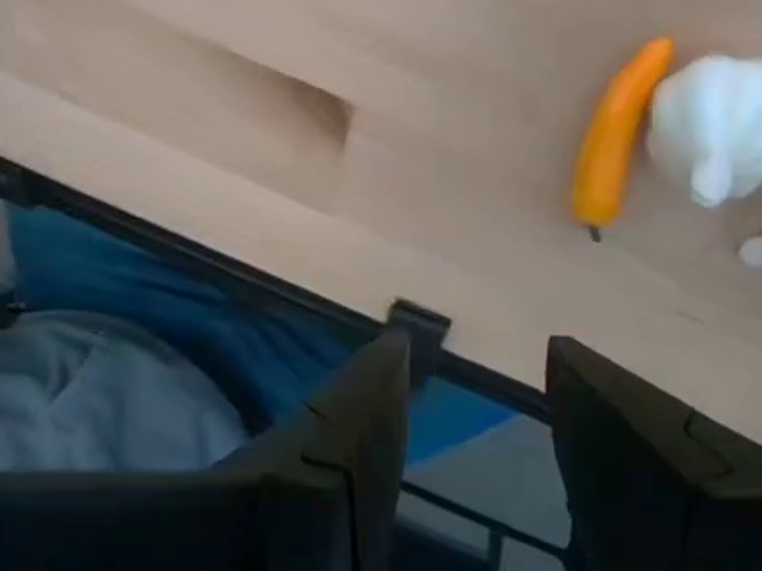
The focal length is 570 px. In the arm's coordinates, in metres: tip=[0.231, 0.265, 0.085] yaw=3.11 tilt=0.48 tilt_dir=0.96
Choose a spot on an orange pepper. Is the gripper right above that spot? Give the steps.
Orange pepper: pixel (609, 141)
Going straight down, the gripper lands at: (542, 133)
Gap right in the picture ~ 0.018 m
Gap up in the picture ~ 0.007 m
Picture right, in the arm's axes = (cos(yaw), sin(yaw)) = (cos(3.11), sin(3.11)) = (-1.000, 0.032)
Picture up, in the arm's axes = (-sin(yaw), cos(yaw)) = (-0.032, -1.000)
Move = gap right * picture right + gap up * picture up = 0.018 * (-1.000, 0.032) + 0.007 * (-0.032, -1.000) = (-0.018, -0.006) m
Goal = tip + move = (0.231, 0.265) + (-0.018, -0.006) = (0.213, 0.259) m
Length of the move = sqrt((-0.018)**2 + (-0.006)**2) = 0.019 m
Lined up (within 0.02 m)? 0.019 < 0.02, so yes
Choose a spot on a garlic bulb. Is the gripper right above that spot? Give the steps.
Garlic bulb: pixel (727, 113)
Going straight down, the gripper lands at: (542, 133)
Gap right in the picture ~ 0.041 m
Gap up in the picture ~ 0.023 m
Picture right, in the arm's axes = (cos(yaw), sin(yaw)) = (cos(3.11), sin(3.11)) = (-1.000, 0.032)
Picture up, in the arm's axes = (-sin(yaw), cos(yaw)) = (-0.032, -1.000)
Move = gap right * picture right + gap up * picture up = 0.041 * (-1.000, 0.032) + 0.023 * (-0.032, -1.000) = (-0.042, -0.022) m
Goal = tip + move = (0.231, 0.265) + (-0.042, -0.022) = (0.189, 0.243) m
Length of the move = sqrt((-0.042)**2 + (-0.022)**2) = 0.047 m
Lined up (within 0.02 m)? 0.047 >= 0.02, so no
